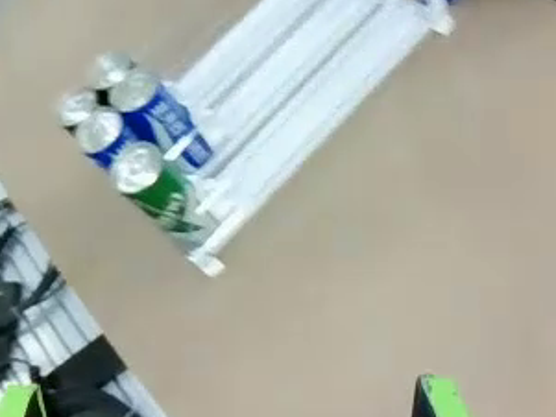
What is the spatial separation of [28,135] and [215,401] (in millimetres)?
484

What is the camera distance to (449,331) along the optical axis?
1.862ft

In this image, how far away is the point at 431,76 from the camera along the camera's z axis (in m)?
0.69

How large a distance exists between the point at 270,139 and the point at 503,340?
1.071ft

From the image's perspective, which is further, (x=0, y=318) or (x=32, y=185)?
(x=0, y=318)

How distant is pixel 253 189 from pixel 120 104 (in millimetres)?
165

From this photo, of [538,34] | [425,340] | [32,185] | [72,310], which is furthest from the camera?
[72,310]

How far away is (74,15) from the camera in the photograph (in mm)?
974

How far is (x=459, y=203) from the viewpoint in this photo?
61.7 cm

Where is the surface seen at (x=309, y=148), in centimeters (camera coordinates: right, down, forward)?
(3.3, -6.2, 69.6)

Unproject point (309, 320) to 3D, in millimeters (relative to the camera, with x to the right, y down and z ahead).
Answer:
(30, 104, 620)

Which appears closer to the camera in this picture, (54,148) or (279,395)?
(279,395)

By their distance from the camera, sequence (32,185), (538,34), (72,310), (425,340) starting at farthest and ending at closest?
(72,310) → (32,185) → (538,34) → (425,340)

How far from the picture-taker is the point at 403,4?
736 mm

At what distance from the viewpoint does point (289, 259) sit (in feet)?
2.15

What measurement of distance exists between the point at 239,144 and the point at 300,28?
168 millimetres

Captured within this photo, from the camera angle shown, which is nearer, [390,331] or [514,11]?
[390,331]

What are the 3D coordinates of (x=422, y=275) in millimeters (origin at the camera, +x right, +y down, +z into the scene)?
(131, 62, 600)

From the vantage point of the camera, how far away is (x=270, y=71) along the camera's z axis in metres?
0.76

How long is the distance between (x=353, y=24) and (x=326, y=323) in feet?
1.15

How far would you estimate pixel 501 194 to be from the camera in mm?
605

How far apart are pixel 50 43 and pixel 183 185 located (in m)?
0.49

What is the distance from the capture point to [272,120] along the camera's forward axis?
28.81 inches
